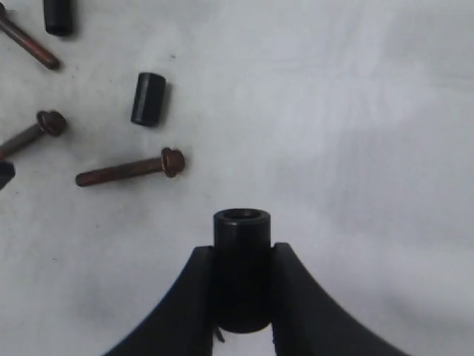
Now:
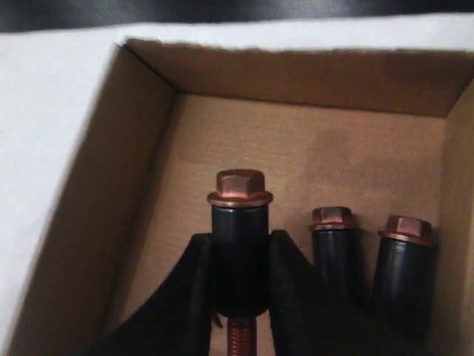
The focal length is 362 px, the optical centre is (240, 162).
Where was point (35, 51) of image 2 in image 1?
out of view
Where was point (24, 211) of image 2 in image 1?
out of view
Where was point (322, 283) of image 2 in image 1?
on the gripper
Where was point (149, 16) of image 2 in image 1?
out of view
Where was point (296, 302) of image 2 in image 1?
on the gripper
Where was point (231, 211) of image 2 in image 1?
moved
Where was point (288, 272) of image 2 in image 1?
on the gripper
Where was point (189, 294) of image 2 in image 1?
on the gripper
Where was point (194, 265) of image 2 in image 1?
on the gripper
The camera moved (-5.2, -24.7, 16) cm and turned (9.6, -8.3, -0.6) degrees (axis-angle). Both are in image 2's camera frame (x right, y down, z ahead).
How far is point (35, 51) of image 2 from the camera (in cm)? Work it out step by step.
Match in image 1: out of view, so can't triangulate
Depth by eye ≈ 22.8 cm
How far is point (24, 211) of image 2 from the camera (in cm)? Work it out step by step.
Match in image 1: out of view, so can't triangulate
Depth by eye ≈ 19.7 cm
